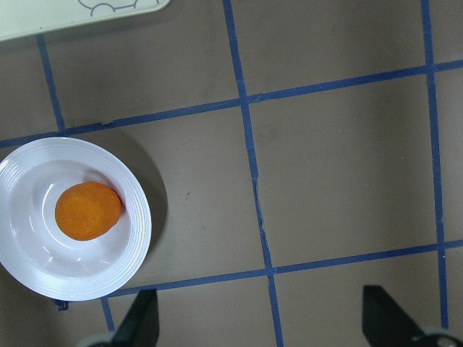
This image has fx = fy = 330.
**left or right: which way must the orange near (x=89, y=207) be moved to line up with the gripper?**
right

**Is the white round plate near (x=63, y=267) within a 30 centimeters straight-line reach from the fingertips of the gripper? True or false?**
False

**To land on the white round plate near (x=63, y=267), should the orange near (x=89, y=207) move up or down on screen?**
down

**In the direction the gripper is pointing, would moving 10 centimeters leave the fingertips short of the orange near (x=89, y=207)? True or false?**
True

